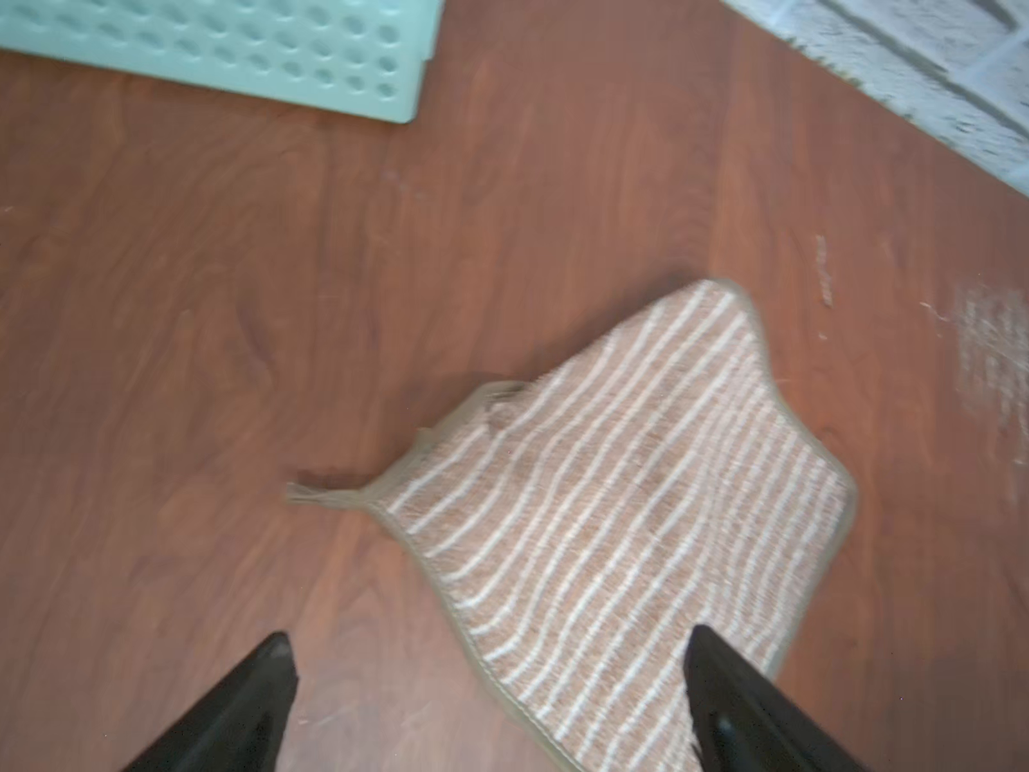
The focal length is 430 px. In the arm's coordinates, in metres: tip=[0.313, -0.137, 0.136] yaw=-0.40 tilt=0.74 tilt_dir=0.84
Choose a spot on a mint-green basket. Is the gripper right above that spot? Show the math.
Mint-green basket: at (337, 55)
Going straight down, the gripper lands at: (424, 560)
Gap right in the image ≈ -0.053 m
Gap up in the image ≈ 0.221 m
Image right, in the arm's axes = (cos(yaw), sin(yaw)) = (cos(-0.40), sin(-0.40)) = (0.921, -0.389)
Image up, in the arm's axes = (-sin(yaw), cos(yaw)) = (0.389, 0.921)
Move = gap right · image right + gap up · image up = -0.053 · (0.921, -0.389) + 0.221 · (0.389, 0.921) = (0.037, 0.224) m
Target = tip + move = (0.313, -0.137) + (0.037, 0.224) = (0.350, 0.087) m
Length of the move = √(0.037² + 0.224²) = 0.227 m
Lined up (within 0.02 m)? 0.227 ≥ 0.02, so no
